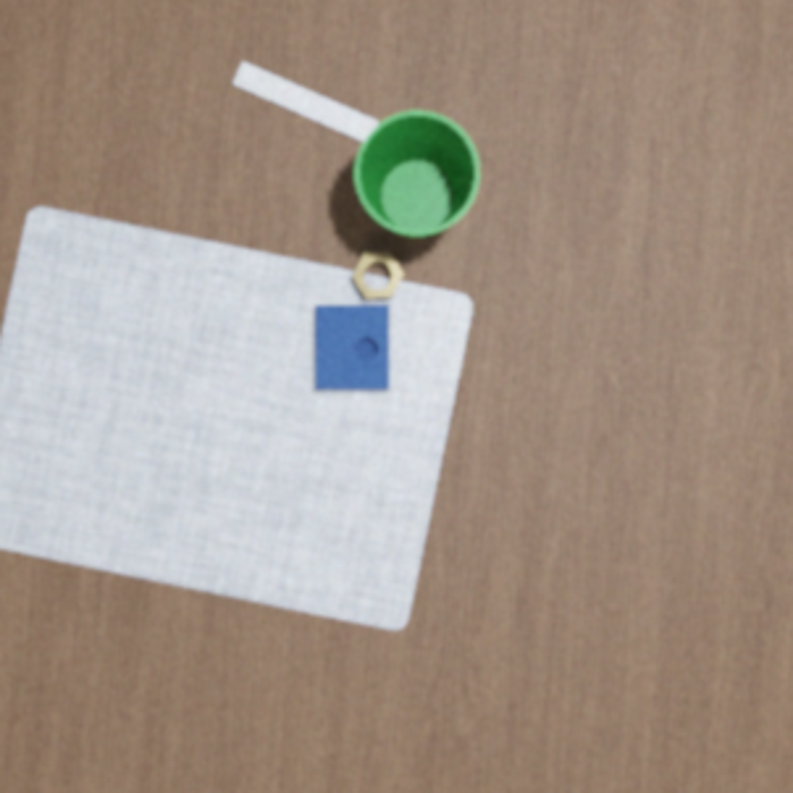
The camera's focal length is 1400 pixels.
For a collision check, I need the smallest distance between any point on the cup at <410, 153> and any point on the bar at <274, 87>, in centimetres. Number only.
2.4

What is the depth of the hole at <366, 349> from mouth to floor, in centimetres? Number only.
1.0

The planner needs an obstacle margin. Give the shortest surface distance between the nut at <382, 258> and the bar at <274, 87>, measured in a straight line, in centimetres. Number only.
8.3

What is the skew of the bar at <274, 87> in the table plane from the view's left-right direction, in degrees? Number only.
24

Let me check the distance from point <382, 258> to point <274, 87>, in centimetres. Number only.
15.1

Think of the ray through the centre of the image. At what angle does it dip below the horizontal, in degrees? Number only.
89

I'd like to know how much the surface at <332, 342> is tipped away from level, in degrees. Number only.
0

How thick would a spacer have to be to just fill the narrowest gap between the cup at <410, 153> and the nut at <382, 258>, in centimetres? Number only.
1.6

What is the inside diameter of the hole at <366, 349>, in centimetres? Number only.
1.7

